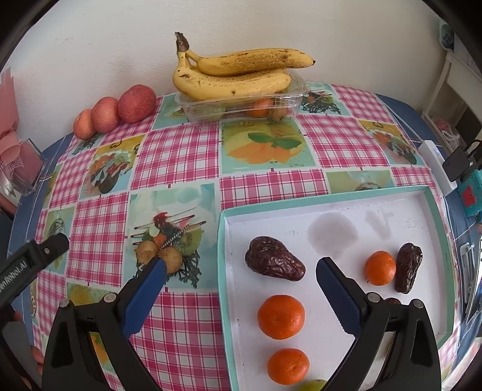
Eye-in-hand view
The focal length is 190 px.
the depth move for the white tray near (x=364, y=223) to reach the tangerine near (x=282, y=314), relative to the camera, is closer
Along the image's vertical axis, the tangerine is displaced from the white tray near (x=364, y=223) in this direction: down.
If the robot picked up the tangerine, it would carry it to the white tray near (x=364, y=223) by moving it to the right in the frame.
The side of the image the large dark date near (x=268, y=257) must move toward to reach the white tray near (x=364, y=223) is the right.
